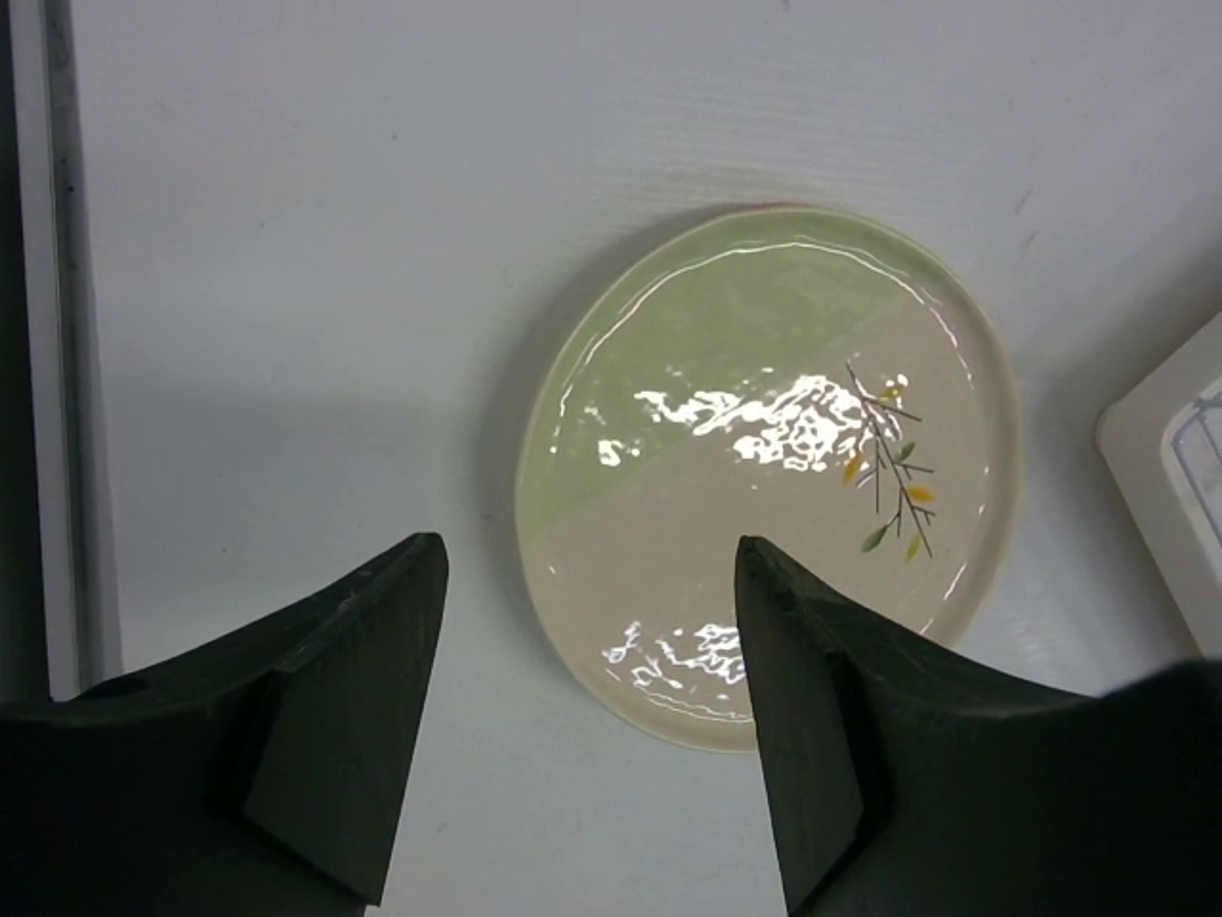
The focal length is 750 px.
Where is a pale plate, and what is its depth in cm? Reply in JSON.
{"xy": [787, 348], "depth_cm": 27.6}
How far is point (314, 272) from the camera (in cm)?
24.5
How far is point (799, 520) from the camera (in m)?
0.29
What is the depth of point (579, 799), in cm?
31.1
